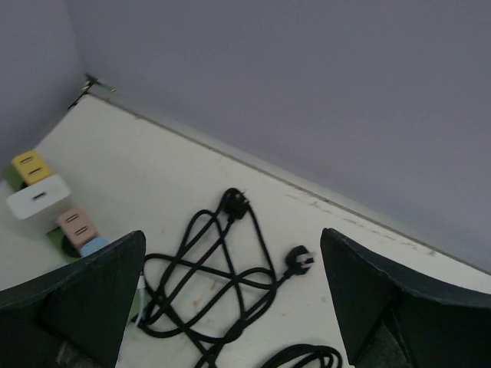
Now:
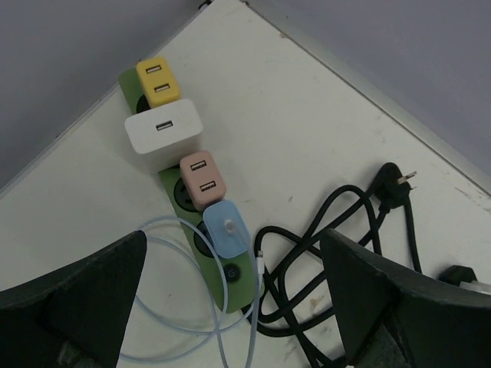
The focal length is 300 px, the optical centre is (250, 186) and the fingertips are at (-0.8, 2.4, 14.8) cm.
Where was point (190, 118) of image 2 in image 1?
[59, 187]
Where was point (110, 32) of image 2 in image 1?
out of view
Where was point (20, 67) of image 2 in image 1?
out of view
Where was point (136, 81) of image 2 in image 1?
[14, 172]
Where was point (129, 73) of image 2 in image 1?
[8, 167]
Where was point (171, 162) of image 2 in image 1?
[54, 224]
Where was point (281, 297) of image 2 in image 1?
[163, 304]
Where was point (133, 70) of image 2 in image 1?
[10, 164]
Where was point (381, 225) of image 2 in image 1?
[227, 232]
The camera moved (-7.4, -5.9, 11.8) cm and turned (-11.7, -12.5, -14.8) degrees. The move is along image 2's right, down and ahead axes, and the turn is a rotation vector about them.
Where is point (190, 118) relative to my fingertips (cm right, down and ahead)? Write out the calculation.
Match in image 1: (59, 187)
Lens distortion: too large to triangulate
Estimated depth ≈ 22.8 cm
Right of the camera = (x - centre x) * depth / focal length = (190 - 250) * 22.8 / 300 = -4.6 cm
Down from the camera = (y - centre y) * depth / focal length = (118 - 186) * 22.8 / 300 = -5.2 cm
Offset = (right, down, depth) - fingertips = (-4.6, -5.2, 22.8) - (-0.8, 2.4, 14.8) = (-3.8, -7.6, 8.0) cm
Between the fingers? no
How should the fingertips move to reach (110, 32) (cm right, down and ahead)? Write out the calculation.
Match in image 1: out of view, so can't triangulate
Estimated depth ≈ 29.5 cm
Right of the camera ≈ -13.9 cm
Down from the camera ≈ -15.4 cm
Offset = (right, down, depth) - fingertips = (-13.9, -15.4, 29.5) - (-0.8, 2.4, 14.8) = (-13.1, -17.8, 14.7) cm
Between the fingers? no
